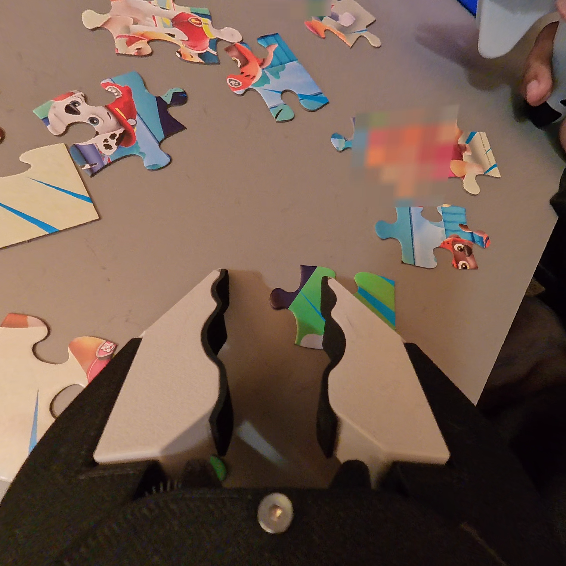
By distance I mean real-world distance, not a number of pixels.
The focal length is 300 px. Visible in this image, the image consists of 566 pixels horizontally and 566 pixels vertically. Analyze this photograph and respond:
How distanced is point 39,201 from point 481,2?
0.282m

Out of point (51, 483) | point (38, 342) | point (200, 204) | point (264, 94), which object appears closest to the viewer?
point (51, 483)

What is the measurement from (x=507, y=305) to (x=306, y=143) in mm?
165

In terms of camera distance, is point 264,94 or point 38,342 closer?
point 38,342

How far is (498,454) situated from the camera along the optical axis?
0.199ft

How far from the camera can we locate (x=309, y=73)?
21.6 cm

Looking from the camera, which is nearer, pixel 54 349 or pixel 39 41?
pixel 54 349

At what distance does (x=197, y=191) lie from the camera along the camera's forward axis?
16.6 cm

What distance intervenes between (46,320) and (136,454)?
0.326 feet

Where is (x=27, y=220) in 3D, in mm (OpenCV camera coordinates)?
(-116, -27, 137)

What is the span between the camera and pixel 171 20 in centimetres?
19.8

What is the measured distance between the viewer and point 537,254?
0.716ft

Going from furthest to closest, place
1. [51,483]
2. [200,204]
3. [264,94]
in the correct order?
[264,94]
[200,204]
[51,483]

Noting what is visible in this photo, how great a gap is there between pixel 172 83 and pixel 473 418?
216mm

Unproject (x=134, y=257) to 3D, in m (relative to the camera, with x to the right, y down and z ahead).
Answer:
(-0.071, -0.011, 0.145)

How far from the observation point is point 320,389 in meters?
0.146

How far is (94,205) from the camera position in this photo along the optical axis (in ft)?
0.488

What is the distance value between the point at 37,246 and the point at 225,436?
5.02 inches

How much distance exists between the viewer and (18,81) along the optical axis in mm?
160

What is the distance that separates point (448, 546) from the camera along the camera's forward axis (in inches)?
1.70

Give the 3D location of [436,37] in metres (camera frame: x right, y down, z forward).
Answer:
(0.125, -0.200, 0.269)

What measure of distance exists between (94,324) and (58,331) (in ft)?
0.045
